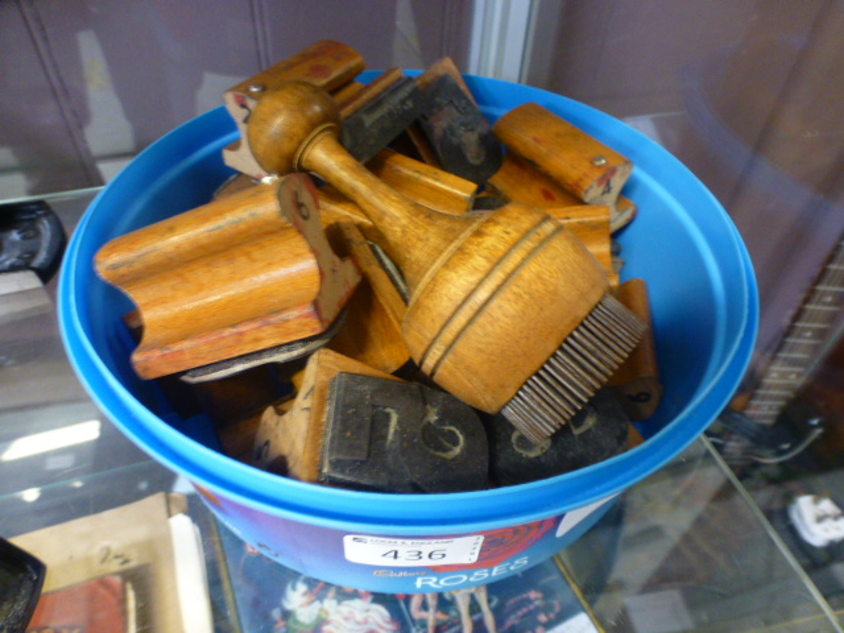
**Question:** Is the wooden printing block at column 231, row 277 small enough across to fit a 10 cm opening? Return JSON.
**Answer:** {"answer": true}

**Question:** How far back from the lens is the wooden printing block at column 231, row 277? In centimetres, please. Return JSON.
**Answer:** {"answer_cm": 22.5}

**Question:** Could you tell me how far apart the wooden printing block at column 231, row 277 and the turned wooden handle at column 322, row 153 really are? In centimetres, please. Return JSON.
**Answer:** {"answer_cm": 6.0}

